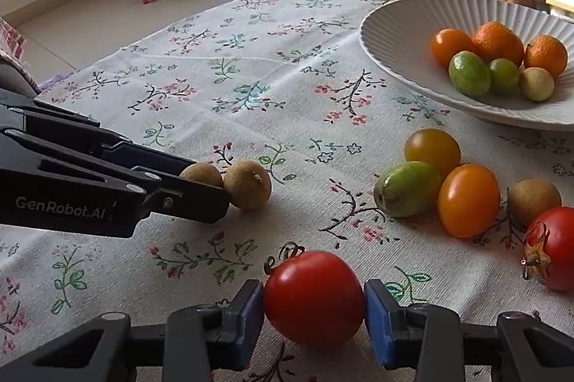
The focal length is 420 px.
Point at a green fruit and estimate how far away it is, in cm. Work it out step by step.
Location: (405, 191)
Edge pixels: (399, 164), (416, 214)
Span in the image = √((416 - 399)² + (214 - 164)²) = 53 px
True span ≈ 2.5 cm
Distance = focal length · true span / span in the image = 420 · 2.5 / 53 = 19.8 cm
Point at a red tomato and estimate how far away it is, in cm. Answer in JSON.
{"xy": [314, 303], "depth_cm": 13.3}
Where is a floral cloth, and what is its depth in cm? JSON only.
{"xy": [270, 78], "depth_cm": 31.8}
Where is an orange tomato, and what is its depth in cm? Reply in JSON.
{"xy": [468, 201], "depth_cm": 18.2}
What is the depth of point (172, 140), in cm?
26.8
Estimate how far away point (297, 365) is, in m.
0.15
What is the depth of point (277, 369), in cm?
15.4
